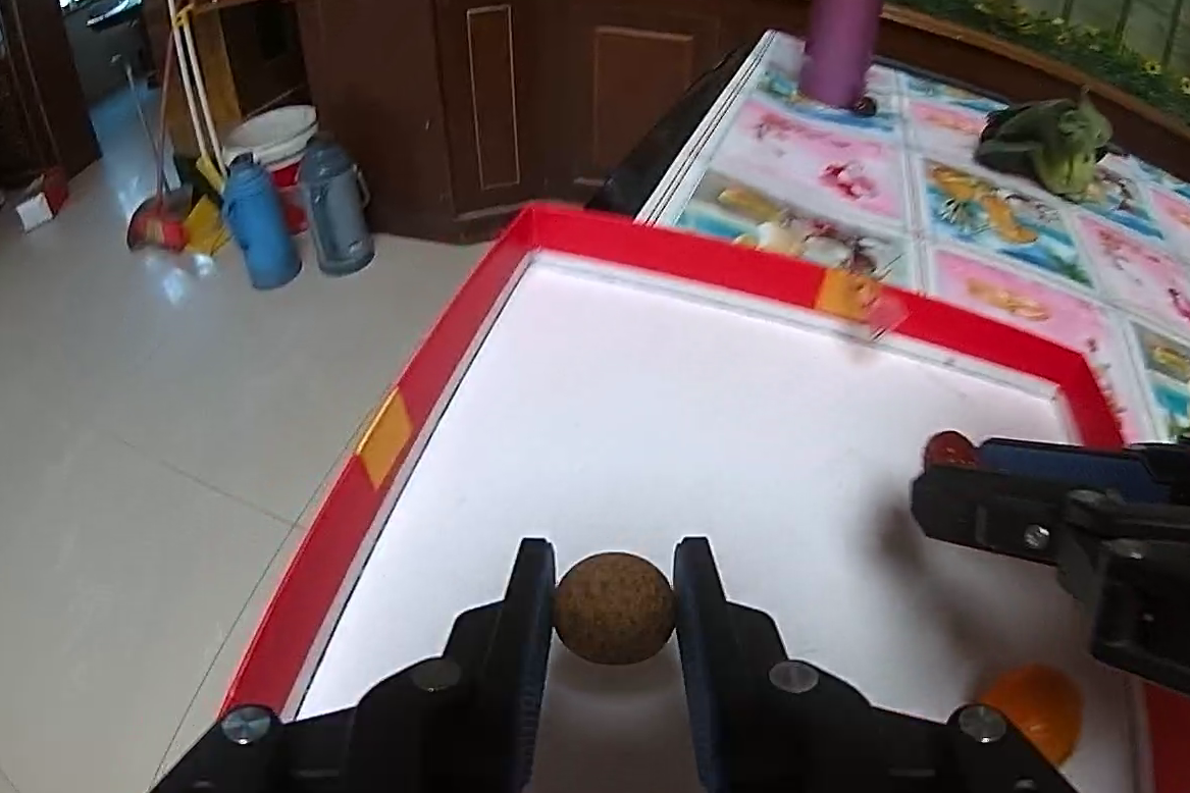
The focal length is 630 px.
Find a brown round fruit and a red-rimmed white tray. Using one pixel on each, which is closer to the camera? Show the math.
Brown round fruit: pixel (613, 601), depth ≈ 10.4 cm
Red-rimmed white tray: pixel (618, 385), depth ≈ 21.3 cm
Depths: 10.4 < 21.3
Answer: brown round fruit
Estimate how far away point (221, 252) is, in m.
1.558
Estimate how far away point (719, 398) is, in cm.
21.3
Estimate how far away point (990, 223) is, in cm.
34.3
